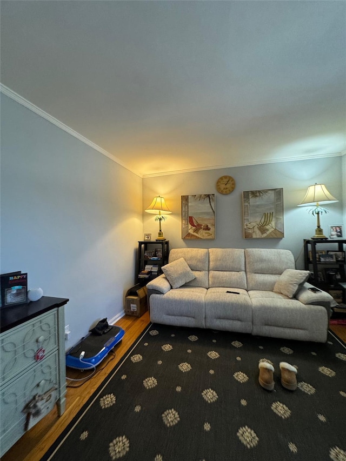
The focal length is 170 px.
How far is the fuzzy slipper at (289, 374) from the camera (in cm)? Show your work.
Edges: (287, 362), (290, 390)
True size across the line of sight ≈ 22.9 cm
Apparent size = √((290 - 287)² + (390 - 362)²) = 28 px
Distance = focal length × true size / apparent size = 170 × 22.9 / 28 = 139.0 cm
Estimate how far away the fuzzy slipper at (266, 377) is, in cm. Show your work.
Edges: (266, 361), (266, 390)
True size across the line of sight ≈ 23.5 cm
Apparent size = 390 - 361 = 29 px
Distance = focal length × true size / apparent size = 170 × 23.5 / 29 = 137.8 cm
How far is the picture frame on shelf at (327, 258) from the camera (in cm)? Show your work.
Edges: (319, 258), (336, 258)
True size across the line of sight ≈ 24.3 cm
Apparent size = 336 - 319 = 17 px
Distance = focal length × true size / apparent size = 170 × 24.3 / 17 = 243.0 cm
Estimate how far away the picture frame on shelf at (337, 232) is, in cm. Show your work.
Edges: (329, 236), (343, 236)
True size across the line of sight ≈ 22.2 cm
Apparent size = 343 - 329 = 14 px
Distance = focal length × true size / apparent size = 170 × 22.2 / 14 = 269.6 cm
